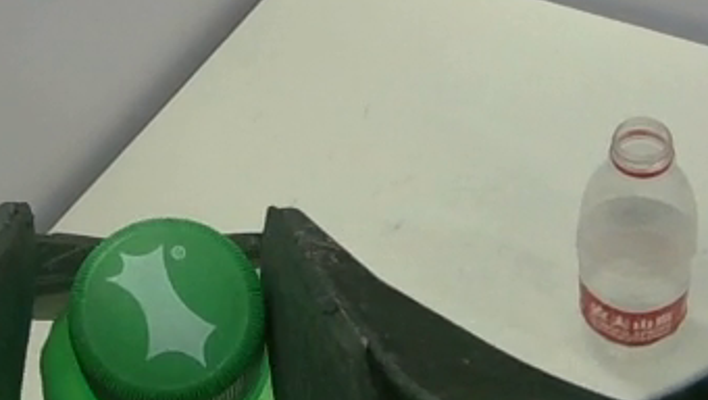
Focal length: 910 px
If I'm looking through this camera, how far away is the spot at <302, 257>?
Roughly 0.12 meters
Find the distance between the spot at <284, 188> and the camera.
Roughly 0.82 meters
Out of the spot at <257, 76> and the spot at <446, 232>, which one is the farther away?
The spot at <257, 76>
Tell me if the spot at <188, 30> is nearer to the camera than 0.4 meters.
No
